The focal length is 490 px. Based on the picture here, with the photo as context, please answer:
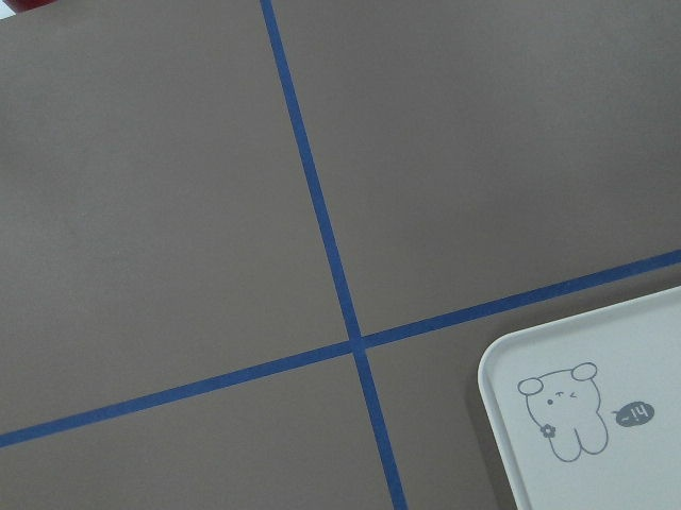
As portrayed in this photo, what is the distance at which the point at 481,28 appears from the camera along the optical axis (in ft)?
1.435

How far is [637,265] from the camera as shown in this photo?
1.251 ft

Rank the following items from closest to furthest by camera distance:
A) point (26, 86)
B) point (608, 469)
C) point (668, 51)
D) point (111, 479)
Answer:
point (608, 469)
point (111, 479)
point (668, 51)
point (26, 86)

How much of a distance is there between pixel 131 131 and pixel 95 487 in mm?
299

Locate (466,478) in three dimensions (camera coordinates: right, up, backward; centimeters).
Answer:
(9.1, -16.0, -35.9)

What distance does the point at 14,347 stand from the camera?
1.350 ft

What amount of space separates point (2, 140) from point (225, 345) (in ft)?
0.952

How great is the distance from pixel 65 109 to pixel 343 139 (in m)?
0.261

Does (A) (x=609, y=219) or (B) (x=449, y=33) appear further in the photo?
(B) (x=449, y=33)

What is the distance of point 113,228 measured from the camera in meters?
0.427

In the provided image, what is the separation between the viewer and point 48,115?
45.7 cm

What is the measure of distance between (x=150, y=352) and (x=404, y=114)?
0.954 ft

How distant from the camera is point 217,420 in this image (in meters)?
0.384

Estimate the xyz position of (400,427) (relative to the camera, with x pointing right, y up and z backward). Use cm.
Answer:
(4.5, -12.7, -37.1)

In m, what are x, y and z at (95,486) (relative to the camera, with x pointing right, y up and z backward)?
(-0.190, -0.177, -0.382)

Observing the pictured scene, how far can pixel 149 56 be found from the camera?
1.512ft

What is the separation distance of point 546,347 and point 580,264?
72 millimetres

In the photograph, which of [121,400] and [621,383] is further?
[121,400]

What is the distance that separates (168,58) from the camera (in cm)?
45.8

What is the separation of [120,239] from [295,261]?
0.504ft

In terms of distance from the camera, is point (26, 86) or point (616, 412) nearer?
point (616, 412)

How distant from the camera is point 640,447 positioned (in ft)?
1.151

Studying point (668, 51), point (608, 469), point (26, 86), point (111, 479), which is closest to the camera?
point (608, 469)
